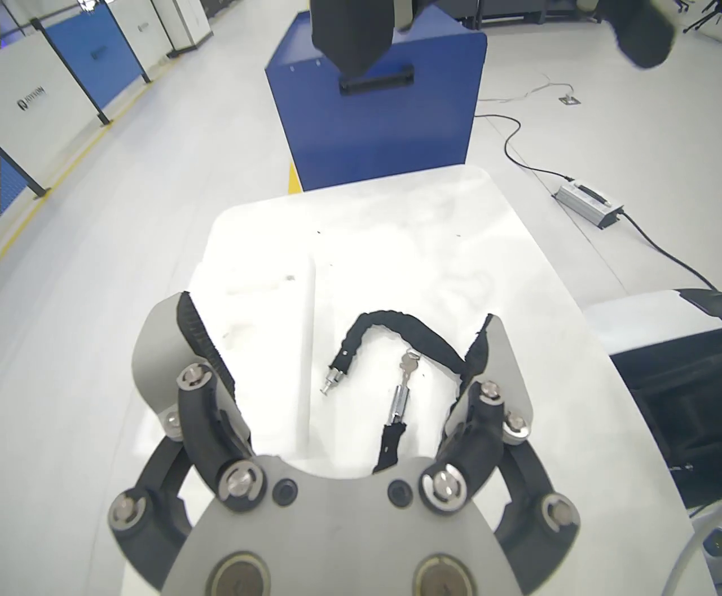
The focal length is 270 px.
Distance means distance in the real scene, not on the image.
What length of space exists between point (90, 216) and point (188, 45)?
4694 mm

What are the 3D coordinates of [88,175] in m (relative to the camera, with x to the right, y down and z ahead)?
(-2.395, -1.194, 2.337)

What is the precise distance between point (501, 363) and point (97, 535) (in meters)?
1.36

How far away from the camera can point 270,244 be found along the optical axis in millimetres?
528

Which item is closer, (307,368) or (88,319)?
(307,368)

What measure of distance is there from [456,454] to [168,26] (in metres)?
6.92

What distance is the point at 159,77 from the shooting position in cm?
387.1

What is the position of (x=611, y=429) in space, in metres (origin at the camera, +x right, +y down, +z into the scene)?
(0.290, 0.137, 0.272)

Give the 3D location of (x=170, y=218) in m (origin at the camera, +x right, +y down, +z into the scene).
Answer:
(-1.132, -0.551, 1.702)

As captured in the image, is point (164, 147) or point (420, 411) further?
point (164, 147)

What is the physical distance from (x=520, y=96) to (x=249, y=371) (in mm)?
2641

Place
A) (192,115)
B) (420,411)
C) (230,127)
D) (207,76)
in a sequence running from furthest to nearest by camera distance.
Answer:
(207,76), (192,115), (230,127), (420,411)

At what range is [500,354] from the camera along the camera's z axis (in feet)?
0.31

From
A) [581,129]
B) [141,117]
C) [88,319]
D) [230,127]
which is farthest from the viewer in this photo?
[141,117]

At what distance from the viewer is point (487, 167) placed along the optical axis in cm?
149.6

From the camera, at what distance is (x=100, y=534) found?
2.623 feet

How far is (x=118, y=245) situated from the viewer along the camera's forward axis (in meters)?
1.64

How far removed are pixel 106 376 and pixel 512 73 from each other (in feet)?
11.39

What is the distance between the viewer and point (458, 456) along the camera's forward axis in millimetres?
69

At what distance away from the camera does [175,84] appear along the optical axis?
134.39 inches

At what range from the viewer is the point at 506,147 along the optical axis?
61.93 inches

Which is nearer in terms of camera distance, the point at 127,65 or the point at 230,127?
the point at 230,127

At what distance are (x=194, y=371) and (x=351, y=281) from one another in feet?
1.21
